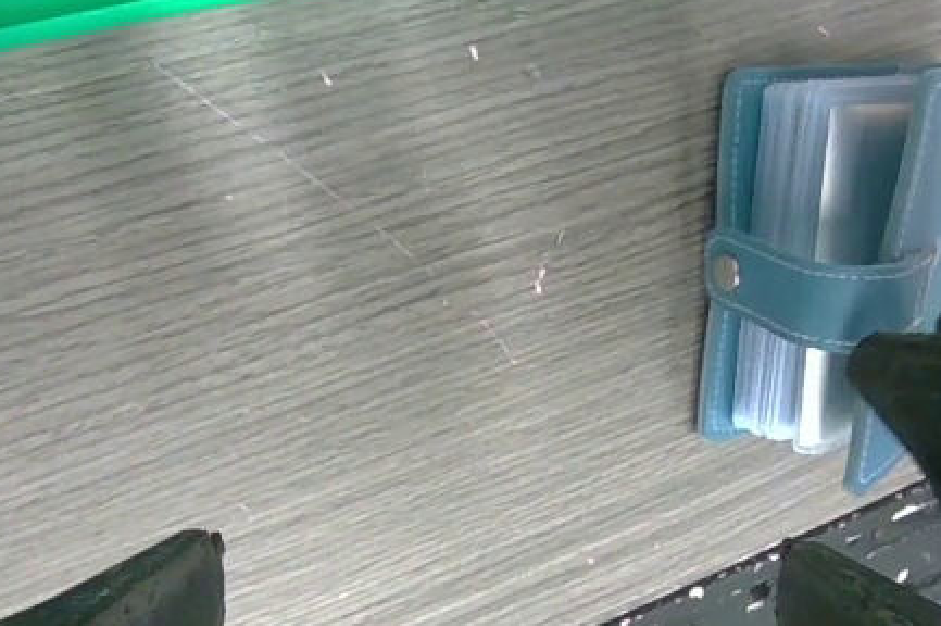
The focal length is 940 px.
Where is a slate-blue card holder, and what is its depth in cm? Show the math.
Location: (831, 244)
Opposite edges: (815, 455), (858, 68)
Apparent size = √((858 − 815)² + (455 − 68)²) = 389 px
Physical size ≈ 10.0 cm
Distance = focal length × physical size / apparent size = 940 × 10.0 / 389 = 24.2 cm
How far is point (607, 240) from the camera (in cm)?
24.4
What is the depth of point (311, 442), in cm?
23.3
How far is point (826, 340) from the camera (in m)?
0.23
